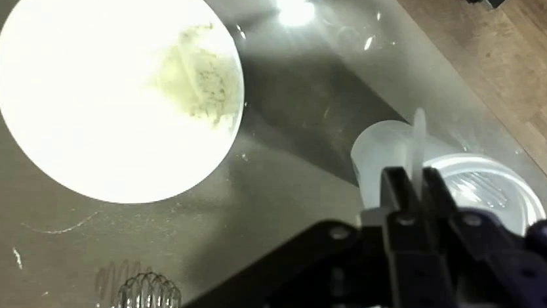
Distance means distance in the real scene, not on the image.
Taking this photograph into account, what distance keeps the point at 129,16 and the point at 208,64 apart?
0.059m

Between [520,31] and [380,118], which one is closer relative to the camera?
[380,118]

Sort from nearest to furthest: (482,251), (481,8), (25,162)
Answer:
(482,251)
(25,162)
(481,8)

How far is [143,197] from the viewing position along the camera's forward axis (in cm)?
35.7

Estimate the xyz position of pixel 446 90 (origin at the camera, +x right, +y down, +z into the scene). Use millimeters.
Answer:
(152, -56, 409)

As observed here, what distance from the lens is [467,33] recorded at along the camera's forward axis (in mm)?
1302

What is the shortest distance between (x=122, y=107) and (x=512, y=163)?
33.5 cm

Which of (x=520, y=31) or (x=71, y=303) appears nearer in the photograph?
(x=71, y=303)

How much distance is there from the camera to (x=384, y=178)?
16.3 centimetres

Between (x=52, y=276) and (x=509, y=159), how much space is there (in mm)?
426

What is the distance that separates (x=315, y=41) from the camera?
0.402 m

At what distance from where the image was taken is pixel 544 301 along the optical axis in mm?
84

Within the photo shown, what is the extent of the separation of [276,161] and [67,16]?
0.192 metres

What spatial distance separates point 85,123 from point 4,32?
7.4 cm

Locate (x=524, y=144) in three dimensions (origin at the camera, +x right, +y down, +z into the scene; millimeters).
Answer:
(754, -30, 1374)

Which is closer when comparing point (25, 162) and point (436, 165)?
point (436, 165)

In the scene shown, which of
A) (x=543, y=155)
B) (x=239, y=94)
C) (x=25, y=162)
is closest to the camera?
(x=239, y=94)

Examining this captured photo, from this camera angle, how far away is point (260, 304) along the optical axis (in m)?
0.096

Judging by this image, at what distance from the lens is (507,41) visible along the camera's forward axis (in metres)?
1.303

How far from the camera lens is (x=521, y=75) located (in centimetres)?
132.5

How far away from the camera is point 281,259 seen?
111mm

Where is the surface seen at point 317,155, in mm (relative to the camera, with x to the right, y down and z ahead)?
(39, 2, 425)

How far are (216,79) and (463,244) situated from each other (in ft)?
0.836
